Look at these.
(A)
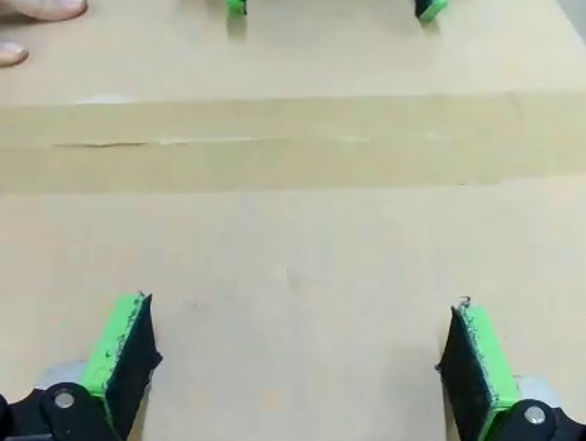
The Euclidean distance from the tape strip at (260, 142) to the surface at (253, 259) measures 5.1 cm.
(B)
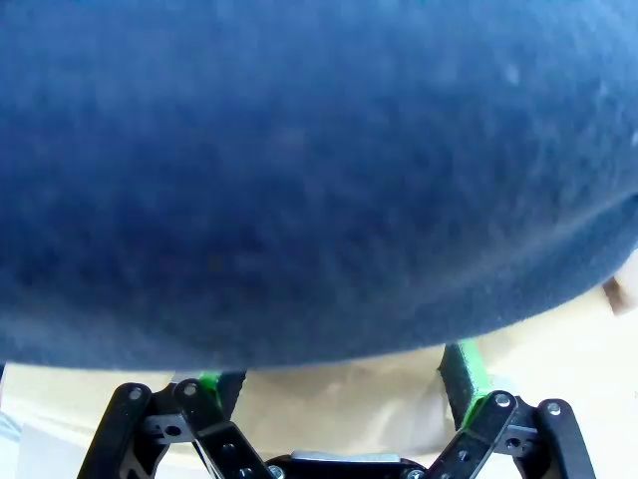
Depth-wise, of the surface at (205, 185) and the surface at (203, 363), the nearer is the surface at (205, 185).
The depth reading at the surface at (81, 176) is 6.1 cm.
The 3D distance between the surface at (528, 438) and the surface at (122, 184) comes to 12.3 cm.
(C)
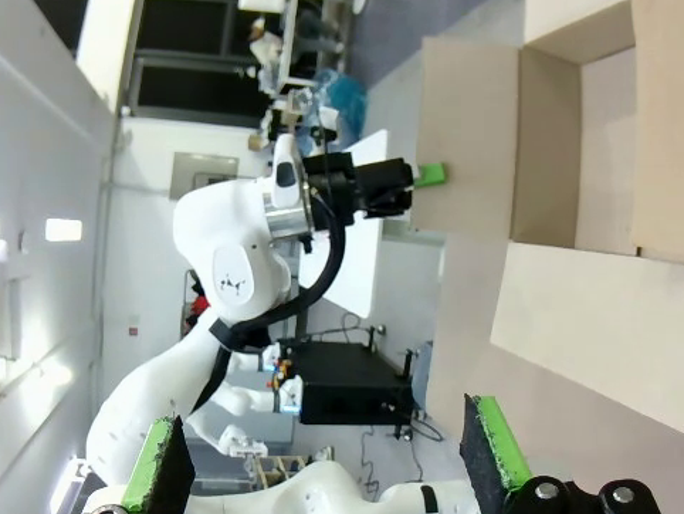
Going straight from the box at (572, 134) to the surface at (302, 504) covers 68.0 cm.
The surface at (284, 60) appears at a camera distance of 395.1 cm.
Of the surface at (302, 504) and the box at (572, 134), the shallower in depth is the box at (572, 134).
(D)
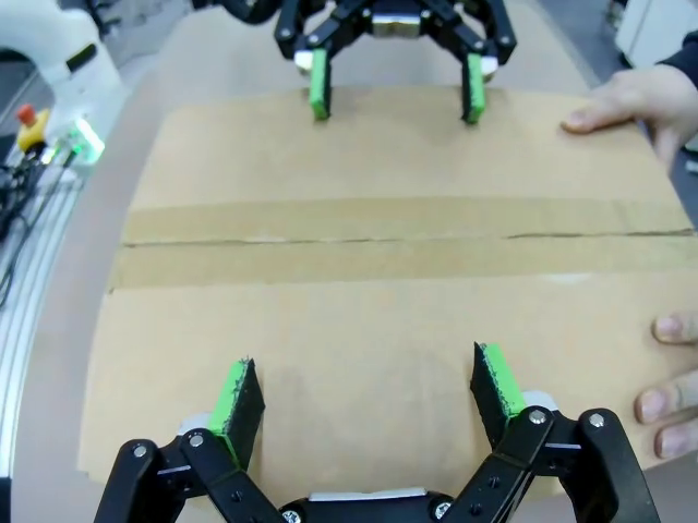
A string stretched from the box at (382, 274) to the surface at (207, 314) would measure 8.1 cm.
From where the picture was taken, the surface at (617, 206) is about 19.1 cm away.
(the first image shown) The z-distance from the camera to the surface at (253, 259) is 17.3 cm.
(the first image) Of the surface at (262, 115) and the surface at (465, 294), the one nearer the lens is the surface at (465, 294).
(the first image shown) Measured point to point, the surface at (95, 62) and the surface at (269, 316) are 14.6 cm apart.
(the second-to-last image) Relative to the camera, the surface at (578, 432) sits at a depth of 57.0 cm.
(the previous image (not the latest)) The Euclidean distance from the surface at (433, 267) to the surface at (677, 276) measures 251.8 cm.
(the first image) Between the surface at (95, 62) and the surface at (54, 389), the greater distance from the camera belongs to the surface at (95, 62).
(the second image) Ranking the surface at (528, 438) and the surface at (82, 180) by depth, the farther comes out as the surface at (528, 438).
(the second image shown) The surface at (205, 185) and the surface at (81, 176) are 2.7 cm apart.
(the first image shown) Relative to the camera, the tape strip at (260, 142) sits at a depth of 20.2 cm.
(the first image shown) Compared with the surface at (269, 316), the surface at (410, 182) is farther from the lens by 3.0 cm.
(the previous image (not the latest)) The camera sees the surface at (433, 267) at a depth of 285.5 cm.
